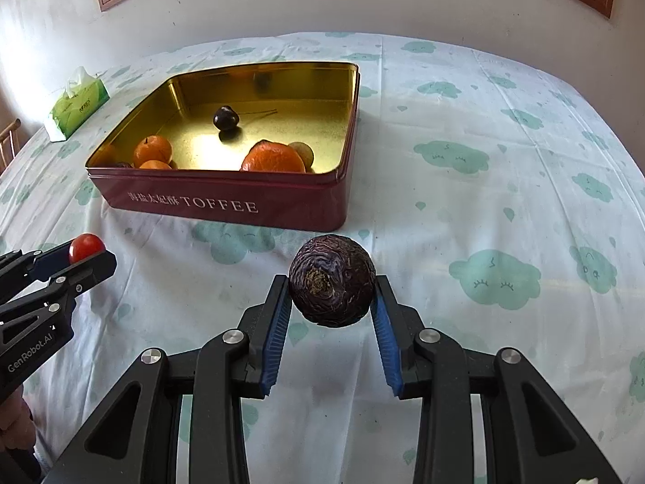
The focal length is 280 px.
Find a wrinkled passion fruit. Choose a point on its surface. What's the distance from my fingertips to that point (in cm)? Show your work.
Where the fingertips would meet: at (332, 289), depth ≈ 12.9 cm
Wrinkled passion fruit: at (331, 279), depth ≈ 10.5 cm
Forward = object depth - fingertip depth = 10.5 - 12.9 = -2.4 cm
Right of the fingertips ≈ 0.0 cm
Down from the fingertips ≈ -1.1 cm
Straight-line distance = sqrt(forward^2 + right^2 + down^2) = sqrt((-2.4)^2 + 0.0^2 + (-1.1)^2) = 2.6 cm
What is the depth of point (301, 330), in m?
0.146
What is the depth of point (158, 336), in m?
0.140
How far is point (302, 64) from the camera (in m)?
0.267
